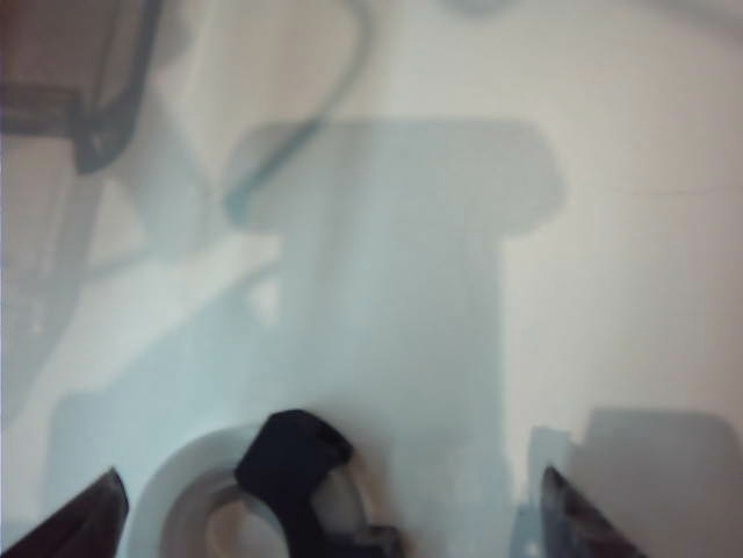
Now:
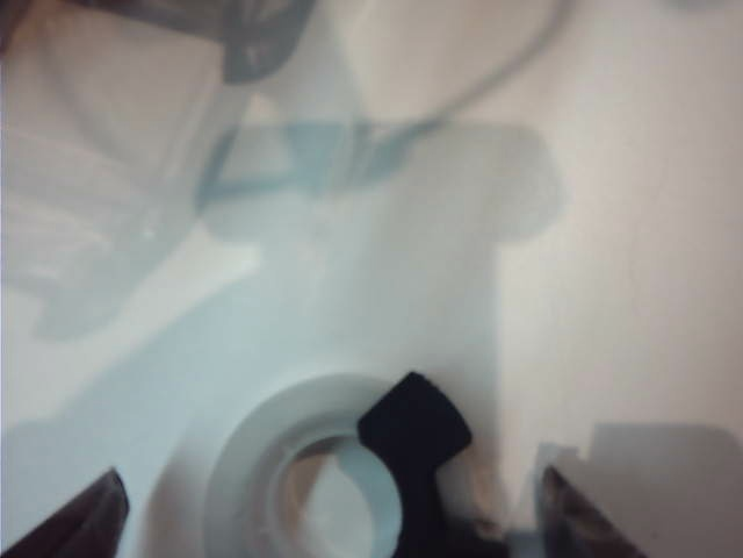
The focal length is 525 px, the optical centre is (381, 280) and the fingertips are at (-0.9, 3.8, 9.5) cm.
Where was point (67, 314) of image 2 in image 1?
out of view
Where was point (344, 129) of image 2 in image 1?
[188, 193]
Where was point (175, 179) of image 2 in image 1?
[52, 273]
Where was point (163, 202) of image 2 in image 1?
[45, 296]
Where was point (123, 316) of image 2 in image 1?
[29, 406]
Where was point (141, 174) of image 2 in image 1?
[22, 275]
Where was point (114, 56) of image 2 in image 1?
out of view
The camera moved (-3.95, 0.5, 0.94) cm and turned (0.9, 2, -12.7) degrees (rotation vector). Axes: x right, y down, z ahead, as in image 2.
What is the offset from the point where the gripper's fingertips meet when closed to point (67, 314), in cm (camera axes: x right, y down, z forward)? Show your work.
Same point in image 1: out of view, so can't triangulate
Depth by eye ~ 12.0 cm
Right of the camera = (x - centre x) * depth / focal length = (67 - 381) * 12.0 / 525 = -7.2 cm
Down from the camera = (y - centre y) * depth / focal length = (314 - 280) * 12.0 / 525 = 0.8 cm
Offset = (right, down, depth) - fingertips = (-7.2, 0.8, 12.0) - (-0.9, 3.8, 9.5) = (-6.3, -3.0, 2.5) cm
Would closing now pinch that exact spot? no
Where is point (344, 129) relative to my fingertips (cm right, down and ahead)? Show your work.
Same point in image 1: (188, 193)
Lens distortion: small
Corrected for the turn = (188, 193) rotated by (-0.9, -2, 12.7) degrees = (191, 158)
Parallax in x = 191 - 344 = -153 px
Pixels from centre = 191 - 381 = -190 px
Depth = (focal length * move right - pixels from centre * move ahead) / parallax = (525 * (-3.95) - (-190) * 0.94) / (-153) = (-2073.75 - (-178.6)) / (-153) = -1895.15 / (-153) = 12.4 cm
Right of the camera = (x - centre x) * depth / focal length = (344 - 381) * 12.4 / 525 = -0.9 cm
Down from the camera = (y - centre y) * depth / focal length = (129 - 280) * 12.4 / 525 = -3.6 cm
Offset = (right, down, depth) - fingertips = (-0.9, -3.6, 12.4) - (-0.9, 3.8, 9.5) = (0.0, -7.4, 2.9) cm
Would closing now pinch that exact spot? no
